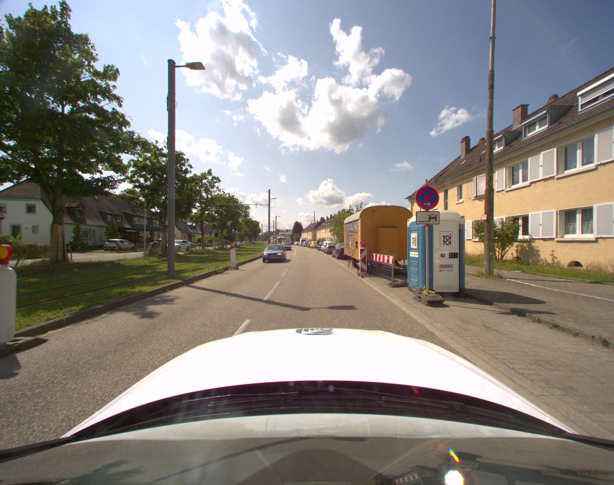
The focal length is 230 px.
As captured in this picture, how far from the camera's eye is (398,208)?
10319 mm

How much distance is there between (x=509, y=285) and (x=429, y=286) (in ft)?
10.2

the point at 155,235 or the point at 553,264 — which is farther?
the point at 155,235

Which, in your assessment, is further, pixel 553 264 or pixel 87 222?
pixel 87 222

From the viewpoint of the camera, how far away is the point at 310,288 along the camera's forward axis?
753cm

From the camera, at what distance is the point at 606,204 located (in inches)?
353

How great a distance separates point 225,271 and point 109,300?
6.81 m

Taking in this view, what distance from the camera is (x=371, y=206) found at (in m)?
10.3

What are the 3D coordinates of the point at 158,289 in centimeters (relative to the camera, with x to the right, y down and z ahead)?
(-470, 146, 705)

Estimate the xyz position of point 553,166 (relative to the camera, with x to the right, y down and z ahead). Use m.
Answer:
(11.44, -3.49, 10.84)

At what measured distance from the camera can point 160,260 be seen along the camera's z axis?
18.9 meters

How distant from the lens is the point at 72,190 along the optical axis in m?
14.3

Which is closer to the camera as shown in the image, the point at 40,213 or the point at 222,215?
the point at 40,213

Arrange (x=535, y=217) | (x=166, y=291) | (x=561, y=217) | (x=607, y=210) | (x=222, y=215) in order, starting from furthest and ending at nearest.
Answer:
(x=222, y=215) > (x=535, y=217) > (x=561, y=217) > (x=607, y=210) > (x=166, y=291)

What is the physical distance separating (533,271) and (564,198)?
13.5 ft

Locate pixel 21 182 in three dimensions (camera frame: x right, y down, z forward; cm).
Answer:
(-1811, -359, 1437)

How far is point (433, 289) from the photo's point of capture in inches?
238

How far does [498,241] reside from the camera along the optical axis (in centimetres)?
1209

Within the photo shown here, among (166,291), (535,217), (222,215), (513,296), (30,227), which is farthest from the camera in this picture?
(222,215)

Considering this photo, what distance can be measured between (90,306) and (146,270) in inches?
334

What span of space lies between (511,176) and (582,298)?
47.9ft

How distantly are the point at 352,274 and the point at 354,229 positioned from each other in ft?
7.30

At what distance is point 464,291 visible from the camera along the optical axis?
6.05m
